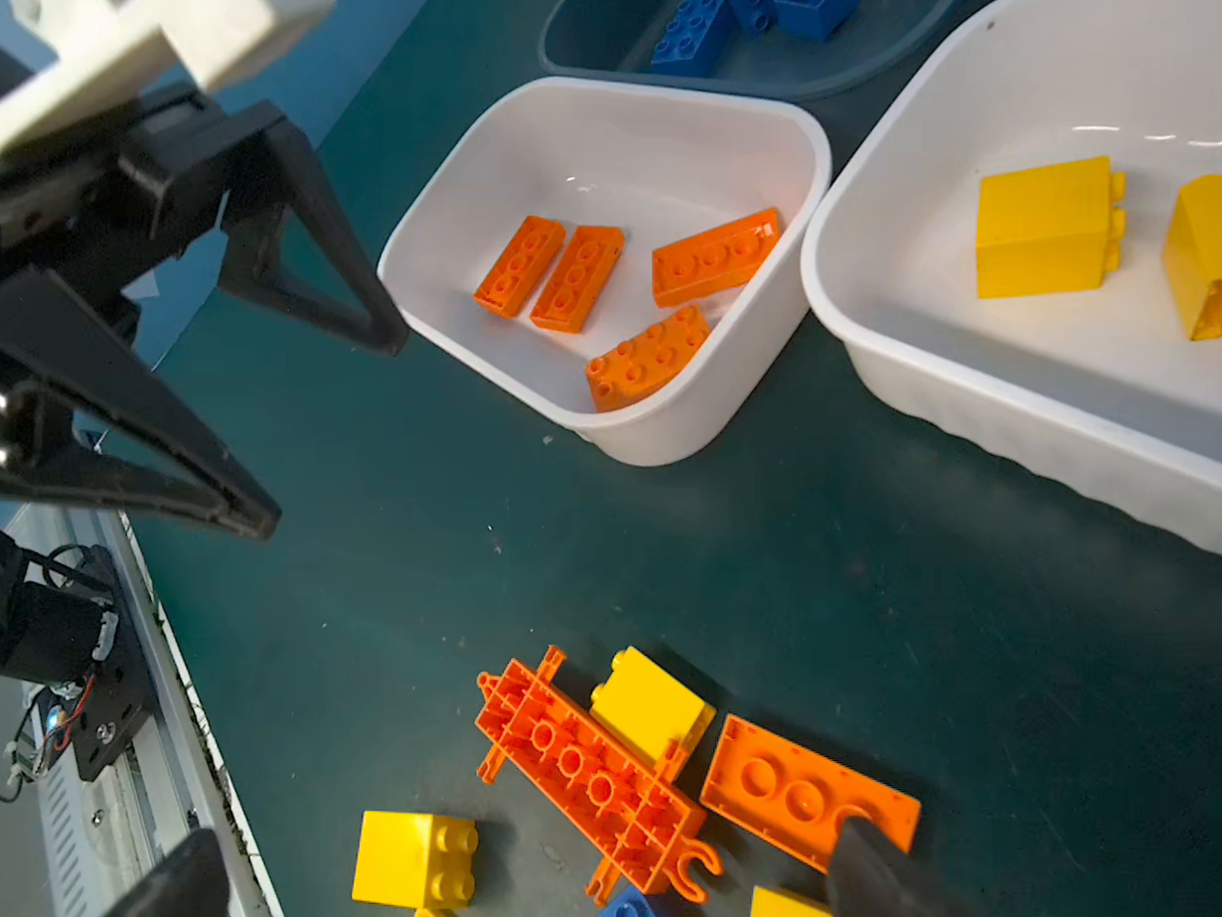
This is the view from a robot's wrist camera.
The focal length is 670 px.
Horizontally in the photo, is the path from the small yellow square plastic brick located at (x=412, y=850) to the orange brick located at (x=710, y=262) to the right or to the left? Return JSON.
Answer:
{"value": "right"}
Answer up or down. In the frame, which way is the orange brick located at (x=710, y=262) from the small yellow square plastic brick located at (x=412, y=850)? Return JSON.
Answer:
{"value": "up"}
